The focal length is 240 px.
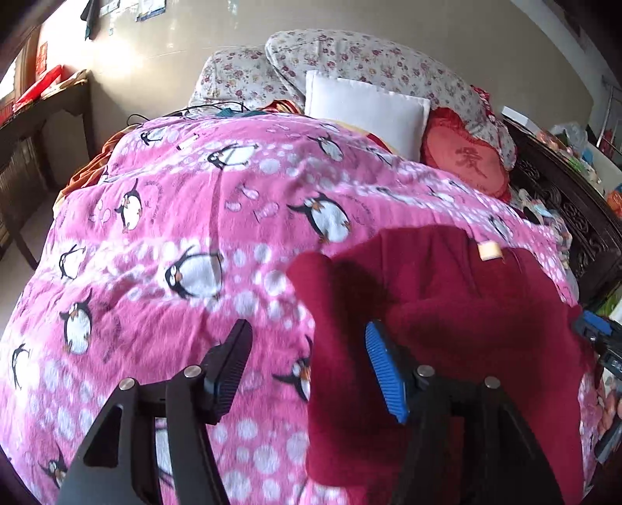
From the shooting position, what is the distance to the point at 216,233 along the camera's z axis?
172mm

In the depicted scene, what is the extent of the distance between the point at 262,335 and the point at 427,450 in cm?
14.0

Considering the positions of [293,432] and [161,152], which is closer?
[293,432]

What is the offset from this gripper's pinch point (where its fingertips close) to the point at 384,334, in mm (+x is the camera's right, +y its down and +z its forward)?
(35, -1, -27)

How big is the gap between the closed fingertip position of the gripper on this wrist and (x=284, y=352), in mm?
47

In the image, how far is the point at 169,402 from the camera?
5.6cm

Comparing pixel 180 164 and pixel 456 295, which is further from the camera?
pixel 180 164

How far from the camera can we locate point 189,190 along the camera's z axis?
0.597 ft

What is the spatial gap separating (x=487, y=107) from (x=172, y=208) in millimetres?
1167

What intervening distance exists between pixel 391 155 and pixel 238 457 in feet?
1.440

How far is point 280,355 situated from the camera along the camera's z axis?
0.525ft

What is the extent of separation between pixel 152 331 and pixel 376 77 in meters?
0.869

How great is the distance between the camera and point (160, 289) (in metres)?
0.164

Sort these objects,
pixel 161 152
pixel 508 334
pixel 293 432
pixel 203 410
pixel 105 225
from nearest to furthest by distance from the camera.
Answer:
pixel 203 410, pixel 293 432, pixel 508 334, pixel 105 225, pixel 161 152

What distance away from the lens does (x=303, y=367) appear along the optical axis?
15.9 cm

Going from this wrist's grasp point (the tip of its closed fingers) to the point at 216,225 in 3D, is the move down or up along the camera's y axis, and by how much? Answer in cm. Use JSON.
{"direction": "up", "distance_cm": 6.2}

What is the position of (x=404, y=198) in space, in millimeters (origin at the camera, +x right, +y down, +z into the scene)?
(108, -70, 248)

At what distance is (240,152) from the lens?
0.221 m

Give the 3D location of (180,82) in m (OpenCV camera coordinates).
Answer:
(-0.626, -0.869, 0.788)

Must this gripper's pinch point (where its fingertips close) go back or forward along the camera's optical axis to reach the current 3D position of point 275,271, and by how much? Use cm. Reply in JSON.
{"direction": "forward", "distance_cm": 5.0}

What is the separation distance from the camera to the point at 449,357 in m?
0.145

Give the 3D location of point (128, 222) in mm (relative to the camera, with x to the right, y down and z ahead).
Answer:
(-175, -38, 180)

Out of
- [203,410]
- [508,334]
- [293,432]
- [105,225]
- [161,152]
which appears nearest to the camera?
[203,410]

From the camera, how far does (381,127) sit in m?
0.566

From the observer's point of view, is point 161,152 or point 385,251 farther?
point 161,152

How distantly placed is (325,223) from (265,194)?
0.055 meters

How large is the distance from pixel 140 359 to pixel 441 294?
0.787 ft
